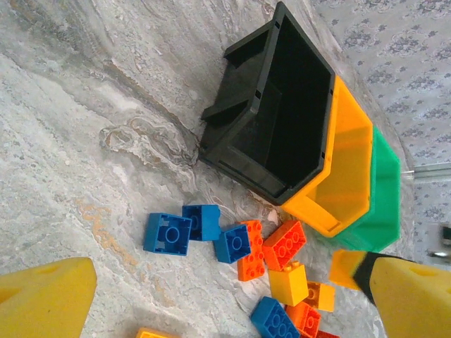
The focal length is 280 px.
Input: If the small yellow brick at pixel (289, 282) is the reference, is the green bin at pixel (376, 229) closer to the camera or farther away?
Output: farther
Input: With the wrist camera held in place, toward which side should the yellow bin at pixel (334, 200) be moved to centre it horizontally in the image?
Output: left
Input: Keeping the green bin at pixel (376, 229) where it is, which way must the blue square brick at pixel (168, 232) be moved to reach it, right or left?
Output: right
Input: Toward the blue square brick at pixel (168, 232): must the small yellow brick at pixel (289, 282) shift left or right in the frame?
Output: left
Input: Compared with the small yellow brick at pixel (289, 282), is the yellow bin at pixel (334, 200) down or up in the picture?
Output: up
